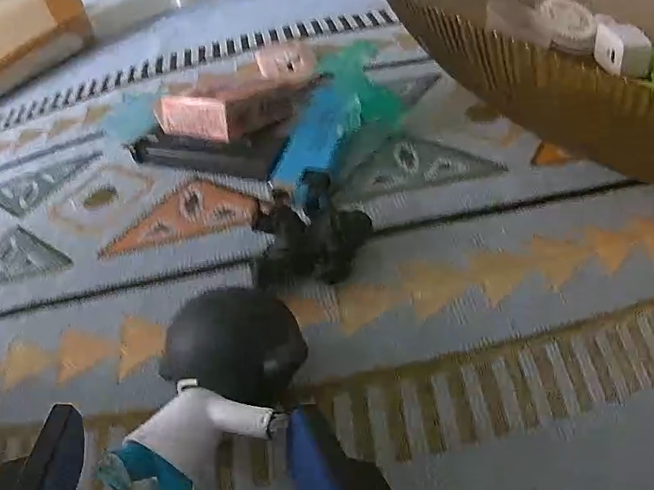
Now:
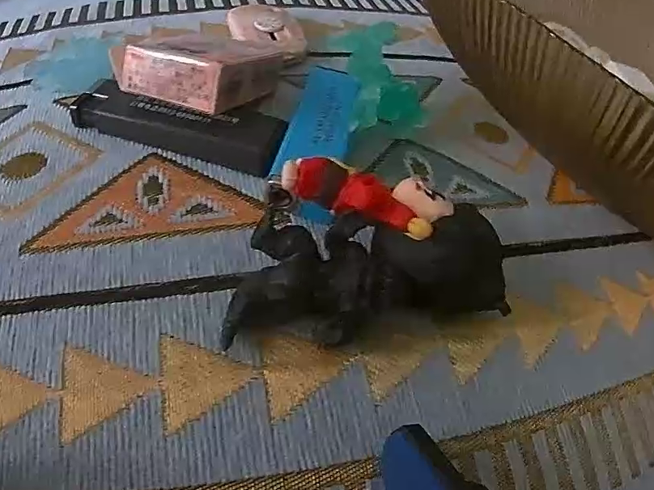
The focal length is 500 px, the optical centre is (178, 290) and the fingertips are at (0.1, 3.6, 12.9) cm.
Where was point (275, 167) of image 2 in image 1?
[275, 175]
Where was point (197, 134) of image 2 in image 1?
[223, 157]
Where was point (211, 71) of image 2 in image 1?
[219, 109]
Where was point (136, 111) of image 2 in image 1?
[179, 145]
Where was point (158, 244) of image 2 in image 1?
[194, 241]
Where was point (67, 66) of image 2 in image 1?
[130, 117]
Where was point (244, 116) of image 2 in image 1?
[256, 139]
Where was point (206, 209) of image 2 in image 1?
[229, 212]
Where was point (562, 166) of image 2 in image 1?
[541, 135]
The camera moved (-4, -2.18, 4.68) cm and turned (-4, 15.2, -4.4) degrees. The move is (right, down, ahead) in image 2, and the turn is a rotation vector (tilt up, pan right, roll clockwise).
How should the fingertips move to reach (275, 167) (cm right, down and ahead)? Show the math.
In image 1: (275, 175)
Lens distortion: small
With the camera's turn undone = (275, 175) rotated by (4, -15.2, 4.4) degrees = (152, 143)
Shift in x = 152 - 275 = -123 px
Pixels from centre = 152 - 178 = -26 px
Depth = (focal length * move right - pixels from centre * move ahead) / shift = (500 * (-4) - (-26) * 4.68) / (-123) = (-2000 - (-121.68)) / (-123) = -1878.32 / (-123) = 15.3 cm
Right of the camera ≈ 3.1 cm
Down from the camera ≈ -3.9 cm
Offset = (right, down, depth) - fingertips = (3.1, -3.9, 15.3) - (0.1, 3.6, 12.9) = (3.0, -7.5, 2.4) cm
Between the fingers? no
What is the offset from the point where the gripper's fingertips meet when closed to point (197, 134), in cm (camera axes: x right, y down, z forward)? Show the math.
In image 1: (223, 157)
Lens distortion: small
With the camera's turn undone = (223, 157) rotated by (4, -15.2, 4.4) degrees = (101, 116)
Shift in x = 101 - 197 = -96 px
Pixels from centre = 101 - 178 = -77 px
Depth = (focal length * move right - pixels from centre * move ahead) / shift = (500 * (-4) - (-77) * 4.68) / (-96) = (-2000 - (-360.36)) / (-96) = -1639.64 / (-96) = 17.1 cm
Right of the camera ≈ 0.6 cm
Down from the camera ≈ -5.5 cm
Offset = (right, down, depth) - fingertips = (0.6, -5.5, 17.1) - (0.1, 3.6, 12.9) = (0.5, -9.1, 4.2) cm
Between the fingers? no
